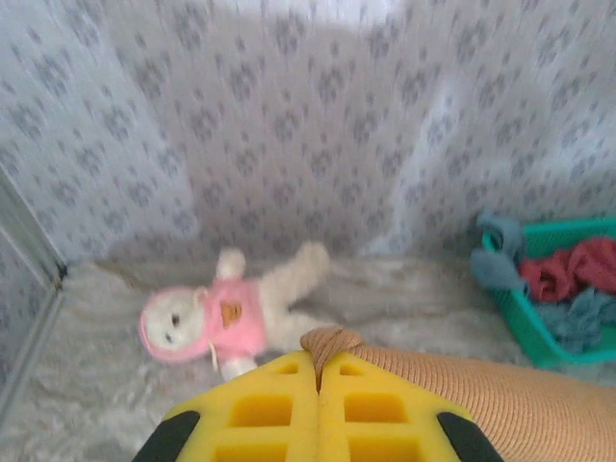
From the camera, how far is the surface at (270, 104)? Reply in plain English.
Roughly 51.9 centimetres.
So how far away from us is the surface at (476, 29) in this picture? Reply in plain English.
Roughly 46.8 centimetres.
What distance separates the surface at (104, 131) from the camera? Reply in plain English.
About 52.5 centimetres from the camera.
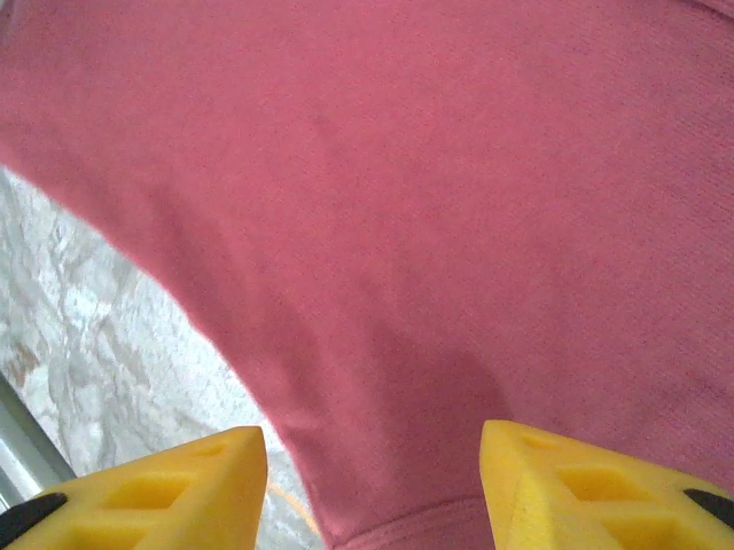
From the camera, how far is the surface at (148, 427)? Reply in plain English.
Roughly 17.9 centimetres.
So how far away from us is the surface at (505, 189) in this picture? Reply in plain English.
Roughly 15.1 centimetres.
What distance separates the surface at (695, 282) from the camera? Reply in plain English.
About 13.4 centimetres from the camera.
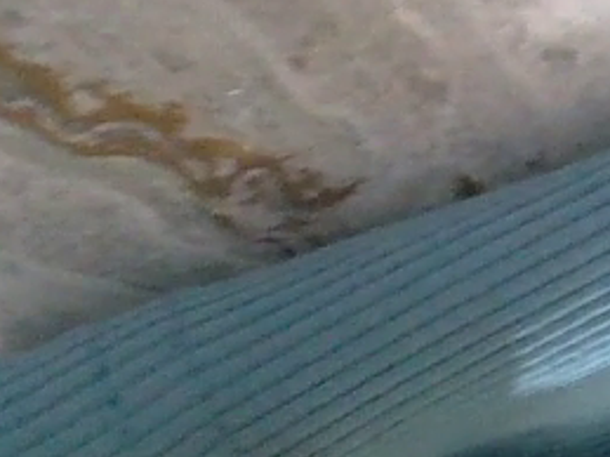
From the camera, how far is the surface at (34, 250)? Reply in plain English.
Roughly 7.7 centimetres.
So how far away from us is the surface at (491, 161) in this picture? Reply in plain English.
Roughly 7.8 centimetres.
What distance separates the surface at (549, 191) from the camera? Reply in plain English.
About 7.8 centimetres from the camera.
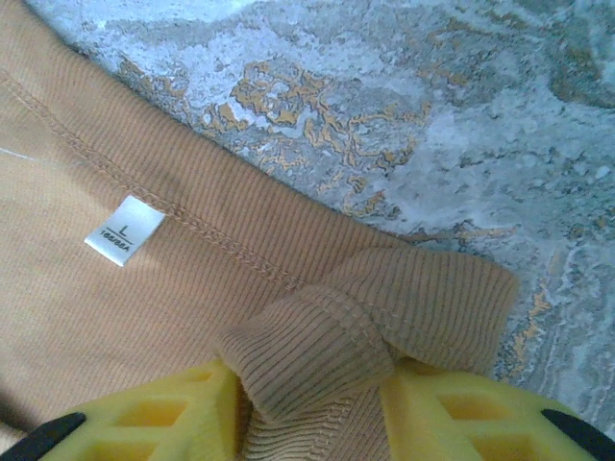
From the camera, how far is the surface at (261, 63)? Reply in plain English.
Roughly 9.6 centimetres.
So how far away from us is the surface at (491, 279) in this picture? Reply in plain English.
Roughly 8.3 centimetres.
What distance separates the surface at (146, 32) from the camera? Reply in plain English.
About 10.3 centimetres from the camera.
